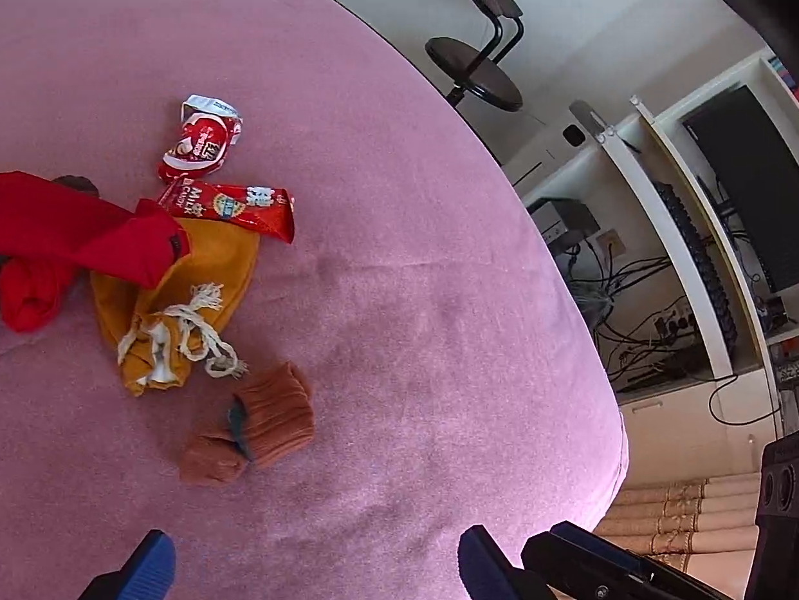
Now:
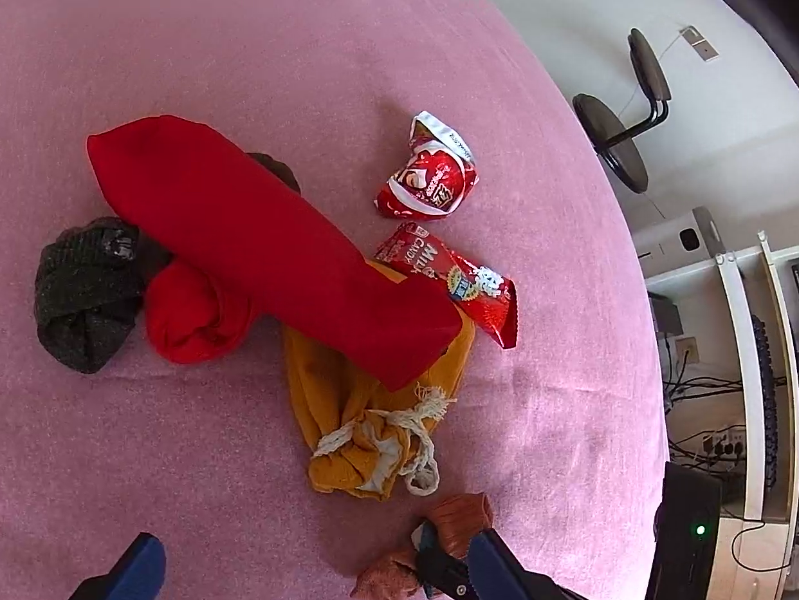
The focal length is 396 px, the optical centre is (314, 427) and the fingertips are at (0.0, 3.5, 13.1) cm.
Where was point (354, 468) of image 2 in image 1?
[142, 360]
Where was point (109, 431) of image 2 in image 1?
out of view
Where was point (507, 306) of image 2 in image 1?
[282, 209]
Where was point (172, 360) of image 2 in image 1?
[18, 329]
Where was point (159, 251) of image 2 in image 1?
[4, 263]
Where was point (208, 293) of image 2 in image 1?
[26, 274]
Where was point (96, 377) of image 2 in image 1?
out of view
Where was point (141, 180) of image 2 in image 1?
out of view
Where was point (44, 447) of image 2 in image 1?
out of view
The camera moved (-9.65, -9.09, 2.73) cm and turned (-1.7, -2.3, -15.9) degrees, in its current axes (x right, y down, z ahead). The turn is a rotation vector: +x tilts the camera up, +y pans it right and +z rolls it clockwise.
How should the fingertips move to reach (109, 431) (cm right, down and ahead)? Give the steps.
Match in image 1: out of view, so can't triangulate
Depth ≈ 18.6 cm
Right of the camera ≈ -10.6 cm
Down from the camera ≈ 0.2 cm
From the fingertips = (right, down, depth) - fingertips = (-10.6, 0.2, 18.6) - (0.0, 3.5, 13.1) = (-10.6, -3.3, 5.5) cm
Would closing now pinch that exact spot? no
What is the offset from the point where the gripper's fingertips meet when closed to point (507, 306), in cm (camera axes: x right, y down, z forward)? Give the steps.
Match in image 1: (282, 209)
Lens distortion: too large to triangulate
Depth ≈ 23.5 cm
Right of the camera ≈ 13.0 cm
Down from the camera ≈ -8.1 cm
From the fingertips = (right, down, depth) - fingertips = (13.0, -8.1, 23.5) - (0.0, 3.5, 13.1) = (13.0, -11.6, 10.4) cm
Would closing now pinch that exact spot? no
